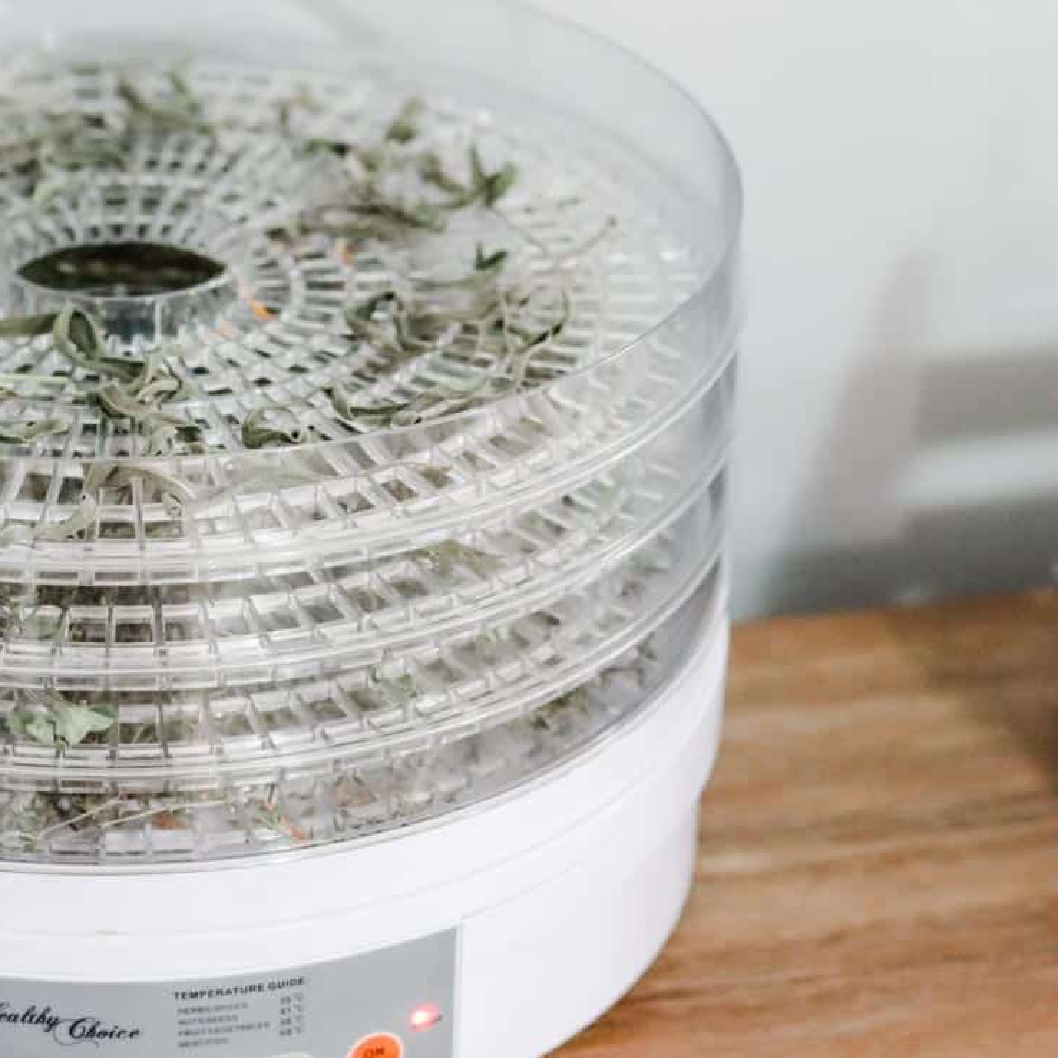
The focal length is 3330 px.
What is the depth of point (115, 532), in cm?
81.5
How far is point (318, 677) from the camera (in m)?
0.850
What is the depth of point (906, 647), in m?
1.112
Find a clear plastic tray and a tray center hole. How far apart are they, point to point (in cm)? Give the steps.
Clear plastic tray: at (113, 615), depth ≈ 83.2 cm
Tray center hole: at (122, 270), depth ≈ 95.1 cm
Gap in the image plane ≈ 9.7 cm
Depth gap = 95.1 - 83.2 = 11.9 cm
Distance = sqrt(gap in the image plane^2 + depth gap^2) = sqrt(9.7^2 + 11.9^2) = 15.4 cm
